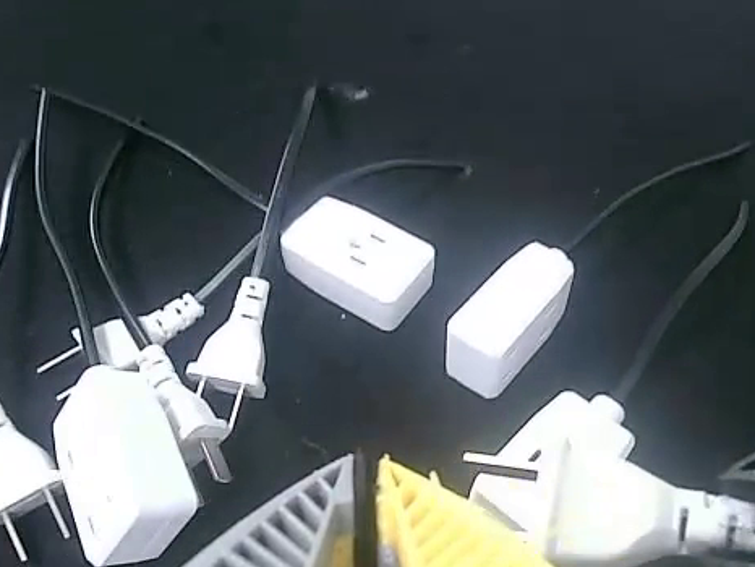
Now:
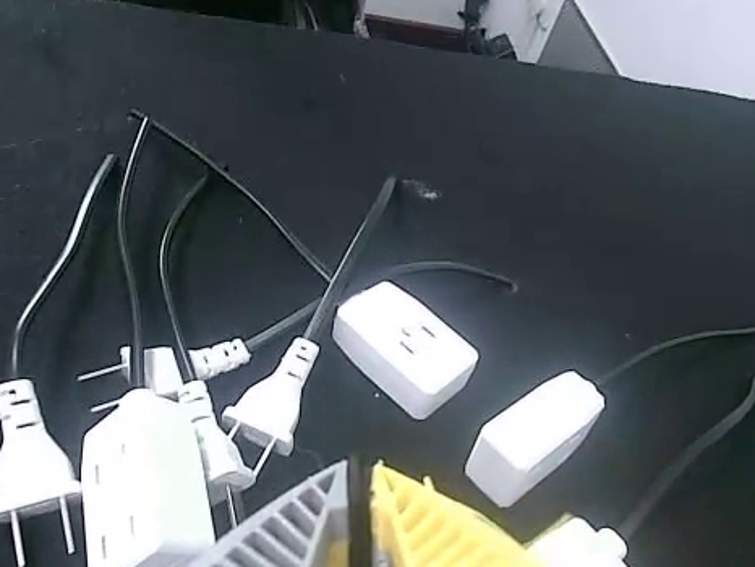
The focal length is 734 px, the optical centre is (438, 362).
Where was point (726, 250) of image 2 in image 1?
[689, 73]
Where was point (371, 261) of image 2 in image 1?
[308, 180]
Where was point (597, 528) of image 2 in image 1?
[589, 398]
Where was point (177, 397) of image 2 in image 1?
[137, 366]
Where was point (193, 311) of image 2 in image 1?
[141, 277]
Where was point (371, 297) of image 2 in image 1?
[312, 217]
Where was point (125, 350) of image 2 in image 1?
[76, 332]
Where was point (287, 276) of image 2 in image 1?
[227, 217]
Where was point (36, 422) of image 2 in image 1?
[2, 422]
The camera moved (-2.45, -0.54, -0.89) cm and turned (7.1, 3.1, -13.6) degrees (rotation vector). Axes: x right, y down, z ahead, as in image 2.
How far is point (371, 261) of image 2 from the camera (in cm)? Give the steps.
Match in image 1: (308, 180)
Lens distortion: small
Corrected for the turn = (308, 180) rotated by (-7.1, -3.1, 13.6) degrees = (306, 243)
Disparity in x = 306 - 371 = -65 px
Pixels from centre = 306 - 438 = -132 px
Depth = (focal length · move right - pixels from centre · move ahead) / disparity = (734 · (-2.45) - (-132) · (-0.89)) / (-65) = (-1798.3 - 117.48) / (-65) = -1915.78 / (-65) = 29.5 cm
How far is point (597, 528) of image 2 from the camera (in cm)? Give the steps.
Match in image 1: (589, 398)
Lens distortion: small
Corrected for the turn = (589, 398) rotated by (-7.1, -3.1, 13.6) degrees = (527, 519)
Disparity in x = 527 - 597 = -70 px
Pixels from centre = 527 - 438 = 89 px
Depth = (focal length · move right - pixels from centre · move ahead) / disparity = (734 · (-2.45) - 89 · (-0.89)) / (-70) = (-1798.3 - (-79.21)) / (-70) = -1719.09 / (-70) = 24.6 cm
